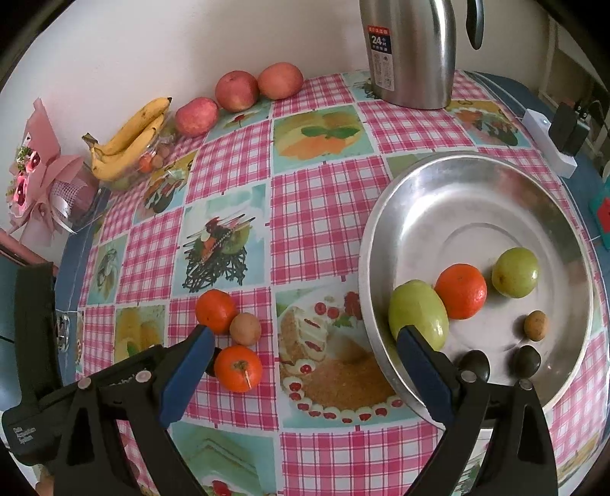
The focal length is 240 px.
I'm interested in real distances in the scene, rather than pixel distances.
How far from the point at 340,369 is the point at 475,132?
0.313 m

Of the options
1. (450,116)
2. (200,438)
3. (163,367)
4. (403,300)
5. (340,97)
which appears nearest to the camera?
(163,367)

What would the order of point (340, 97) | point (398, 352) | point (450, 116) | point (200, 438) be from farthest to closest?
point (340, 97), point (450, 116), point (200, 438), point (398, 352)

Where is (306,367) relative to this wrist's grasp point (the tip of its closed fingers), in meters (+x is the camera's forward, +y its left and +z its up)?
(0.038, -0.001, -0.044)

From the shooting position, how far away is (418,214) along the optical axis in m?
0.182

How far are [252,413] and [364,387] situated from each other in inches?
3.66

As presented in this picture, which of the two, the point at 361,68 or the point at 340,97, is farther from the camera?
the point at 361,68

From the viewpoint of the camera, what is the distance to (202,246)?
0.239m

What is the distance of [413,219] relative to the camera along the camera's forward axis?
18.1 cm

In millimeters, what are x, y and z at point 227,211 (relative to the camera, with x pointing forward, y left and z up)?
(248, 86, 57)

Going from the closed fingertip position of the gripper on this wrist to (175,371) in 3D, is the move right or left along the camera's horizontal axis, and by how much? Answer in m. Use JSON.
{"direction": "left", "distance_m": 0.048}

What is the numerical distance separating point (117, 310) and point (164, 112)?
1.196 feet

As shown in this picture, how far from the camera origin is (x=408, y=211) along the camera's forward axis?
7.03 inches

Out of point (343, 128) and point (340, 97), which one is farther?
point (340, 97)

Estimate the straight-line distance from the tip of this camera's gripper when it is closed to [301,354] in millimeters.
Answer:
55

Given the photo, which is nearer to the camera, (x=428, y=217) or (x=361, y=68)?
(x=428, y=217)

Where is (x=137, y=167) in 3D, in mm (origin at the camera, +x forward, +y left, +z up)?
(326, 310, 177)

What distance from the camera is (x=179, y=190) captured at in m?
0.289

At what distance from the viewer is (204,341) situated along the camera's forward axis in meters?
0.096

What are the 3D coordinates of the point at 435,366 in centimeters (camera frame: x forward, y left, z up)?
(7.2, -4.9, -3.9)

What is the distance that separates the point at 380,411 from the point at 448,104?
38.1 cm

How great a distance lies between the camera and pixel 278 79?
27.9cm

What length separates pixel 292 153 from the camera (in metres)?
0.252

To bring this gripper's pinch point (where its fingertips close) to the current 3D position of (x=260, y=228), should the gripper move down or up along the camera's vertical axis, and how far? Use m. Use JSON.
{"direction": "up", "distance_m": 0.070}

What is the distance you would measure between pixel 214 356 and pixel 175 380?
0.112 metres

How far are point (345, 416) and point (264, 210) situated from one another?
0.202 meters

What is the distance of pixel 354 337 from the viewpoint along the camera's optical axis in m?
0.166
